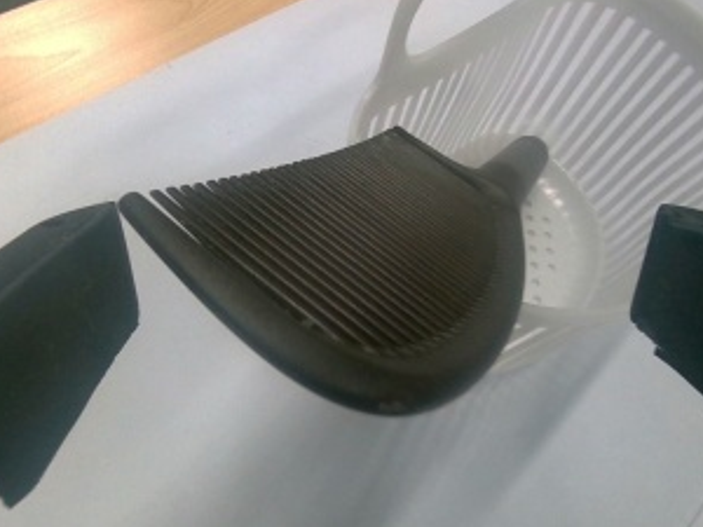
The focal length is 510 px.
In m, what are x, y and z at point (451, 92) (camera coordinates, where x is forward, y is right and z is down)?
(0.171, 0.033, -0.057)

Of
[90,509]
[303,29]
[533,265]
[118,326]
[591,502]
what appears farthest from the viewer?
[303,29]

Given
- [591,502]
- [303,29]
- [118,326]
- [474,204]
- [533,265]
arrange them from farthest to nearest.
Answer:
1. [303,29]
2. [533,265]
3. [591,502]
4. [474,204]
5. [118,326]

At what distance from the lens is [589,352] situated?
21.4cm

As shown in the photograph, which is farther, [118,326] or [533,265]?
[533,265]

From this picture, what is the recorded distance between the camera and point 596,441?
7.80 inches

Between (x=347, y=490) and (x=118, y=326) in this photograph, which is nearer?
(x=118, y=326)

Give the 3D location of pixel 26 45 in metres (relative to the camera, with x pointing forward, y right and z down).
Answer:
(0.267, -0.171, -0.115)

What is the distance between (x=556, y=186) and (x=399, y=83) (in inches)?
5.03

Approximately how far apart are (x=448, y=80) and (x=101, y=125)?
0.161 metres

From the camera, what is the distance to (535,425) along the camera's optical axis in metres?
0.198

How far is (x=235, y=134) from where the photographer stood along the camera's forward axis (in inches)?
9.39

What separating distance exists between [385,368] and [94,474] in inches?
6.07

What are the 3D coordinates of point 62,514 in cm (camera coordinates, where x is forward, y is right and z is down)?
(16.6, -9.6, 8.3)

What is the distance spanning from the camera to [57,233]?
72 mm

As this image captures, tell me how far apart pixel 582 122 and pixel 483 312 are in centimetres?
16.5

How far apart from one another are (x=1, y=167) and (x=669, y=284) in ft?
0.808

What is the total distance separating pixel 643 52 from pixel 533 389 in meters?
0.133

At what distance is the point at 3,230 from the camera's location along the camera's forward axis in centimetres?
20.5

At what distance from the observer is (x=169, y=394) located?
0.611 feet

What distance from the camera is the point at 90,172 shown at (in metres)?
0.221

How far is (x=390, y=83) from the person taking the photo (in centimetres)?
13.8

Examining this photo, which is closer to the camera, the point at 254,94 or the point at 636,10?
the point at 636,10
